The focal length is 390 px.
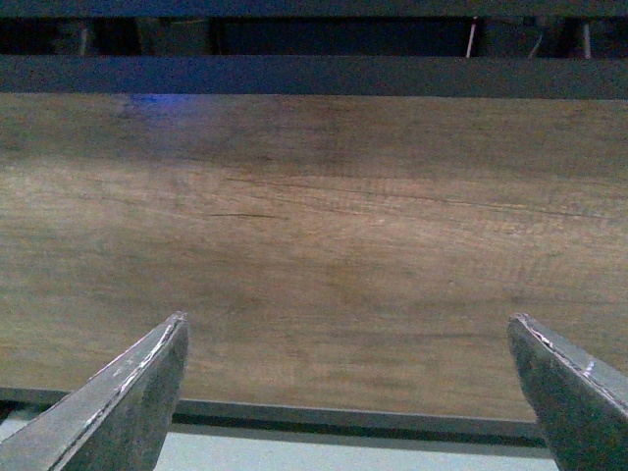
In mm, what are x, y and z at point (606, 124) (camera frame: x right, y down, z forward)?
(227, -90, 299)

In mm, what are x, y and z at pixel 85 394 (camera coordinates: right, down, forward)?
(-41, 28, 70)

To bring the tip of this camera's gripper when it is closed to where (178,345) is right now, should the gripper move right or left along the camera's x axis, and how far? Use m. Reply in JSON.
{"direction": "left", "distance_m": 0.041}

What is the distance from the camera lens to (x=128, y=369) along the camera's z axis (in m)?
0.08

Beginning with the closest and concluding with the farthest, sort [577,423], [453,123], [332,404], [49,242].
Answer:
[577,423]
[453,123]
[49,242]
[332,404]

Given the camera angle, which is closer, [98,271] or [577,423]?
[577,423]

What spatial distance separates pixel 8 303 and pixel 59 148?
23.2cm

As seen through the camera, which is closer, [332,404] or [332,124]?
[332,124]

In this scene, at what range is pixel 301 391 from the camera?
50.3 centimetres

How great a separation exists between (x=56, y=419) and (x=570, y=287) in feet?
1.42

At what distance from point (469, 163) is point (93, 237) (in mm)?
369

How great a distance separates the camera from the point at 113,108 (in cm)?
32.9

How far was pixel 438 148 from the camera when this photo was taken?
0.32 meters

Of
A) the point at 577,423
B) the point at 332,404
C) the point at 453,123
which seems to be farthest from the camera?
the point at 332,404

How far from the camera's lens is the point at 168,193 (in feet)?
1.20

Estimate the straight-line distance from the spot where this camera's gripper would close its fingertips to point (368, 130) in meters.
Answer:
0.25

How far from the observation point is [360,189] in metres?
0.35

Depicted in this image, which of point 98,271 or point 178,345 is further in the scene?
point 98,271

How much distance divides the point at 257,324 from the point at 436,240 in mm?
217

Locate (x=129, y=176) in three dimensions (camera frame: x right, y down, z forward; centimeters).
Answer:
(-17.2, -6.0, 36.1)

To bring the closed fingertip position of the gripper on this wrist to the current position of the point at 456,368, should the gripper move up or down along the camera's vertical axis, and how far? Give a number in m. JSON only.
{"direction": "down", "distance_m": 0.127}

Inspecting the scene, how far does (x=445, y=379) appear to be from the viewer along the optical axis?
1.534ft

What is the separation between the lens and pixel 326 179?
34.6 cm

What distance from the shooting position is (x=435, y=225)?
0.36 meters

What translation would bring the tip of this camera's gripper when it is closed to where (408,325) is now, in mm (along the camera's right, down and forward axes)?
(95, 70, 325)

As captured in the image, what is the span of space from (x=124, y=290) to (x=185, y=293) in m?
0.07

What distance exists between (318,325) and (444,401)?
0.645 feet
